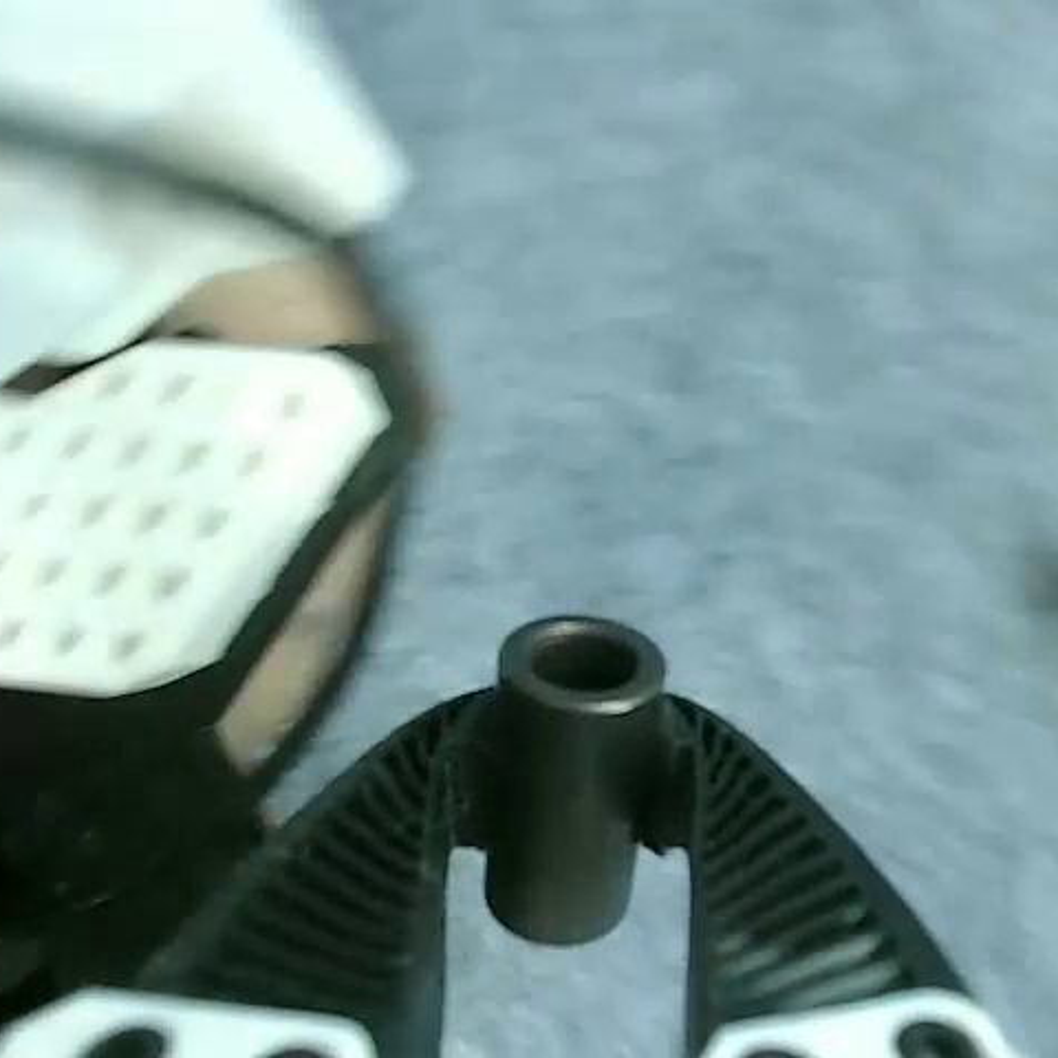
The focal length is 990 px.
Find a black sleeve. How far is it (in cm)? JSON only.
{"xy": [574, 781], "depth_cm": 10.7}
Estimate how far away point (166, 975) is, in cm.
7.7
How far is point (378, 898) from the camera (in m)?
0.088
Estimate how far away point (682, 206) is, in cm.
15.3
